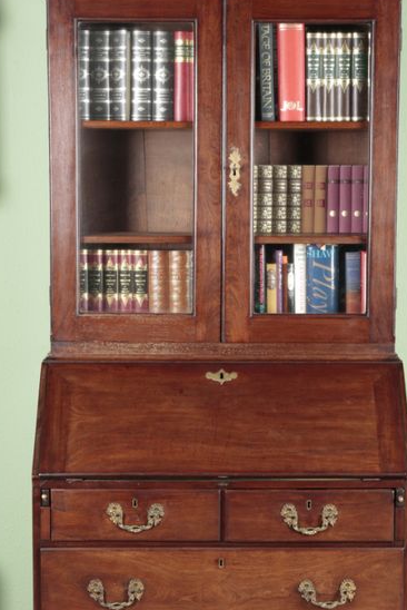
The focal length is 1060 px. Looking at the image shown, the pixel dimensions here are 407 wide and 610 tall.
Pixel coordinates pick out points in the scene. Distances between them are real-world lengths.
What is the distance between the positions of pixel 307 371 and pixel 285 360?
0.21ft

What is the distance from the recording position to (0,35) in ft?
10.3

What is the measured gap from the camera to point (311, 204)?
2836 mm

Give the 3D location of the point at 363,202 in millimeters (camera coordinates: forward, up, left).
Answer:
(2785, 269, -418)

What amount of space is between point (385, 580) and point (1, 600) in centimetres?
125

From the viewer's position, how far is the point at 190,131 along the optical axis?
2.80 metres

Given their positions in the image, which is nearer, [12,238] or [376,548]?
[376,548]

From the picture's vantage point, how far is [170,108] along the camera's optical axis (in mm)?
2816

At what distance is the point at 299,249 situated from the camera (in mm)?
2840

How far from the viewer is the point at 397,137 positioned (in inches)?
110

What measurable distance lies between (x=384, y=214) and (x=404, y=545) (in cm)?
86

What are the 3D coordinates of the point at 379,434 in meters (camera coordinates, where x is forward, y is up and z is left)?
(2.74, -0.34, -0.46)

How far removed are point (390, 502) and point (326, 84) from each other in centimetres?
110

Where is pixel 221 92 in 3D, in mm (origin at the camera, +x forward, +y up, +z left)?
(2759, 545, -48)

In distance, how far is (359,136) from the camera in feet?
9.16

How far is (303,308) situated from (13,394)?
38.1 inches

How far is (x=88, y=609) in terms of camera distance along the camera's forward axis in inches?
108

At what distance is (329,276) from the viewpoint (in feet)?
9.30

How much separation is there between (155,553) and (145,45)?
1.32 m
